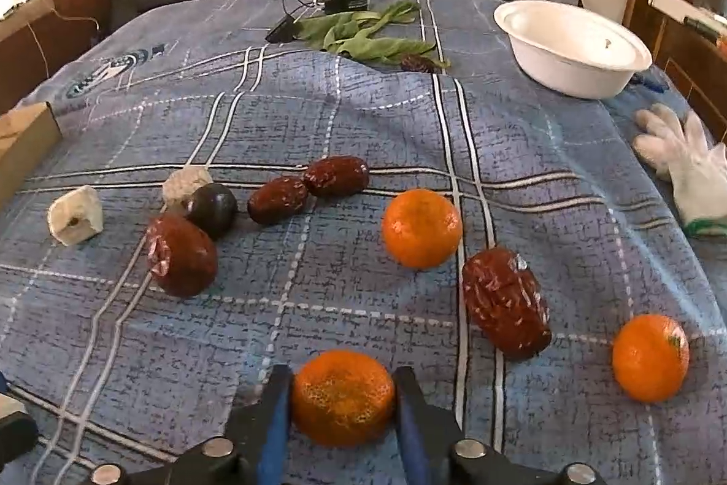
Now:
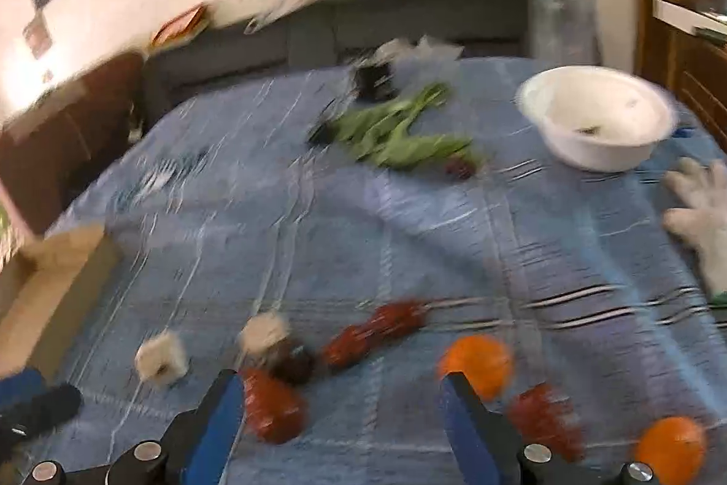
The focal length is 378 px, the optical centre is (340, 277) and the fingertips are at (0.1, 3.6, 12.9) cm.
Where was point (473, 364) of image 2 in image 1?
[420, 221]
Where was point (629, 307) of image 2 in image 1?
[593, 196]
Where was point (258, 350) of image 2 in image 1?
[176, 198]
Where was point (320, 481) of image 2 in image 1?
[224, 345]
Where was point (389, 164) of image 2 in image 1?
[346, 55]
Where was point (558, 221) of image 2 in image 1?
[518, 119]
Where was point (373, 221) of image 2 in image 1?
[321, 97]
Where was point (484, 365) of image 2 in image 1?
[432, 224]
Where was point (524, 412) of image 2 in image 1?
[481, 275]
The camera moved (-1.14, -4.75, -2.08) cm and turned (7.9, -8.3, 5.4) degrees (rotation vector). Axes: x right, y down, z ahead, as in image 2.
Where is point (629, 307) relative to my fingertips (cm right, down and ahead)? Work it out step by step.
Same point in image 1: (593, 196)
Lens distortion: too large to triangulate
Depth: about 15.7 cm
Right of the camera: about 15.4 cm
Down from the camera: about 1.6 cm
From the fingertips = (right, down, depth) - fingertips = (15.4, 1.6, 15.7) - (0.1, 3.6, 12.9) = (15.3, -2.0, 2.8) cm
If I closed now, would that point be between the fingertips? no
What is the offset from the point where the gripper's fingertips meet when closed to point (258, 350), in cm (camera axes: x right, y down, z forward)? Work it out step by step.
Same point in image 1: (176, 198)
Lens distortion: too large to triangulate
Depth: about 20.5 cm
Right of the camera: about -4.6 cm
Down from the camera: about 4.1 cm
From the fingertips = (right, down, depth) - fingertips = (-4.6, 4.1, 20.5) - (0.1, 3.6, 12.9) = (-4.7, 0.5, 7.6) cm
If I closed now, would that point be between the fingertips? no
